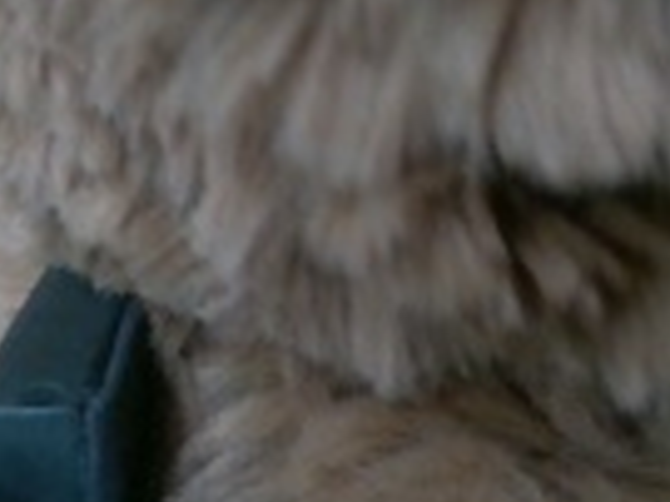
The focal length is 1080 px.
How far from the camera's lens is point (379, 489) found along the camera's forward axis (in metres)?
0.073

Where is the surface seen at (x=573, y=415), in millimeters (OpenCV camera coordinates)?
(16, 11, 73)

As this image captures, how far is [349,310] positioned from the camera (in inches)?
2.79

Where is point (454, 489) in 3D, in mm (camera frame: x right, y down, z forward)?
(8, 16, 72)

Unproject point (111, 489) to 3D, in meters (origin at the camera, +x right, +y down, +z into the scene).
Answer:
(-0.015, 0.016, 0.073)

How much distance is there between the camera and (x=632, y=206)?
6.3 cm

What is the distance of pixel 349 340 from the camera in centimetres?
7.2

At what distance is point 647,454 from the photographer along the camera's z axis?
74 mm

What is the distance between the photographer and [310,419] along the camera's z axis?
7.6cm

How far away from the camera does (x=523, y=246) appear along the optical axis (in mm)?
65

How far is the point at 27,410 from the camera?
70 mm

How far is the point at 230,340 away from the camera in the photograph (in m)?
0.078
